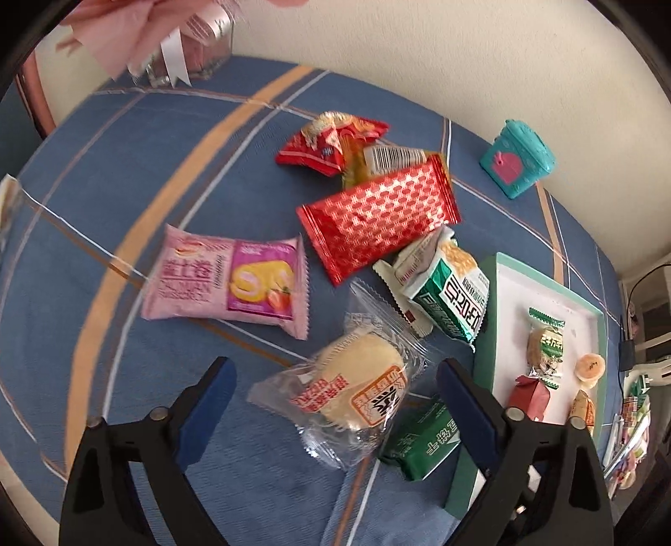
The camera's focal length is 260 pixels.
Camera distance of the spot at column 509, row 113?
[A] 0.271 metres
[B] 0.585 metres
A
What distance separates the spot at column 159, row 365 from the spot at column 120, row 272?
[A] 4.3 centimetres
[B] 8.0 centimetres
B
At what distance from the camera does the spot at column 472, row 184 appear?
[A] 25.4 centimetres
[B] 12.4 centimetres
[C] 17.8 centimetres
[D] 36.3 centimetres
A
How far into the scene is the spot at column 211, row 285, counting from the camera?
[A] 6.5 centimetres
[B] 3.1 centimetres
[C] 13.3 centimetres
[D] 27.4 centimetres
C
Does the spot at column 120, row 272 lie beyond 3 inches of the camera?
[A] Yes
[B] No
A
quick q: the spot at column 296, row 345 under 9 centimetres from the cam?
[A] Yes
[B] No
B
